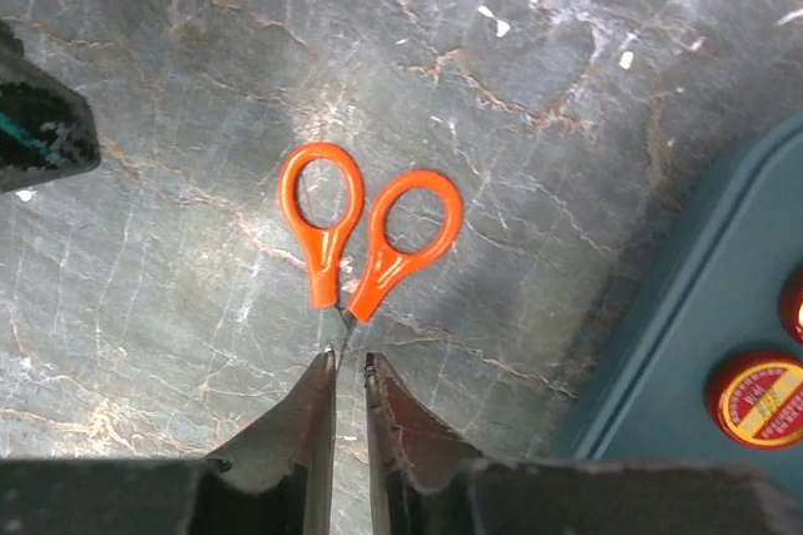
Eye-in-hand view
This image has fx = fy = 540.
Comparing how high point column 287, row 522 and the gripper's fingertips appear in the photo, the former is lower.
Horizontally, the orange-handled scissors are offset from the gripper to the right.
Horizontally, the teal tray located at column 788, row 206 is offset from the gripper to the right.
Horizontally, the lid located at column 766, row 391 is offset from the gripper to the right.
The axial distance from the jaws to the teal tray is 2.1 centimetres.
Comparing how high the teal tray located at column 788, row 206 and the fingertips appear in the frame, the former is higher.
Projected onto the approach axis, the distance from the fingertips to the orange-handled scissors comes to 2.6 centimetres.
